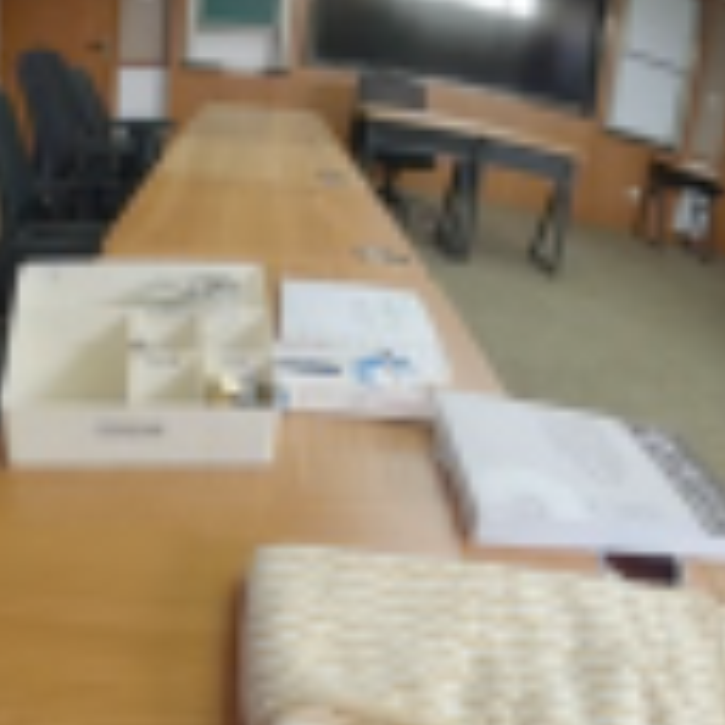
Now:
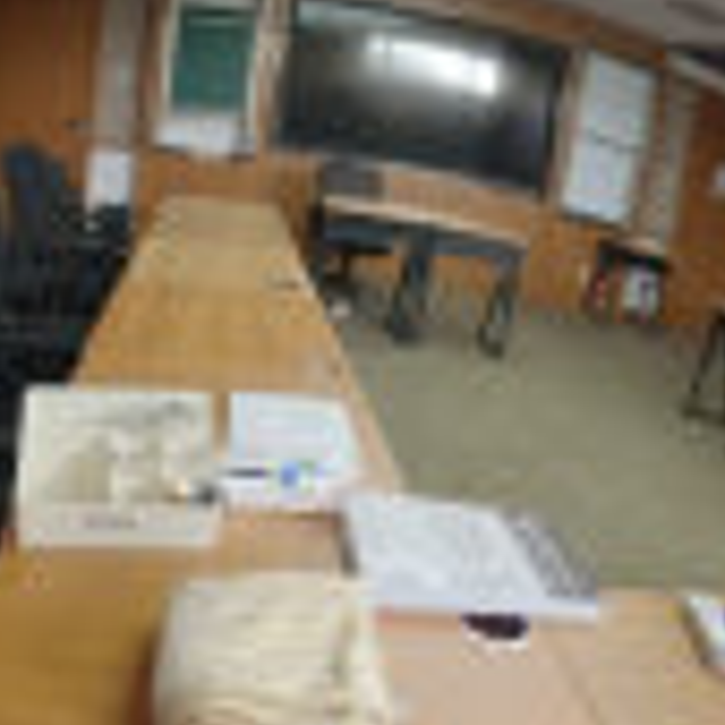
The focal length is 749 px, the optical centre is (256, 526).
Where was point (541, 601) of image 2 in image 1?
[695, 537]
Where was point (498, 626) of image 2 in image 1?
[649, 569]
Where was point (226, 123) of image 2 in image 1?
[259, 39]
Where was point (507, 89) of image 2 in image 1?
[546, 12]
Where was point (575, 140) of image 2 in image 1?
[621, 60]
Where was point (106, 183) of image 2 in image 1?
[135, 99]
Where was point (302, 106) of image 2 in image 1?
[337, 24]
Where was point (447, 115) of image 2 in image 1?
[486, 35]
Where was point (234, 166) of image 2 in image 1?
[269, 80]
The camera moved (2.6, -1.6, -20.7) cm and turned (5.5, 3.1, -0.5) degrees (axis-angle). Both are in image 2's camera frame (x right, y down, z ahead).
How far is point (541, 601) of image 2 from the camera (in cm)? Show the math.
Same point in image 1: (695, 537)
Lens distortion: too large to triangulate
Depth by eye ≈ 75.9 cm
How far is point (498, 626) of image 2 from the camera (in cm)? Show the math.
Same point in image 1: (649, 569)
Lens distortion: too large to triangulate
Depth by eye ≈ 75.3 cm
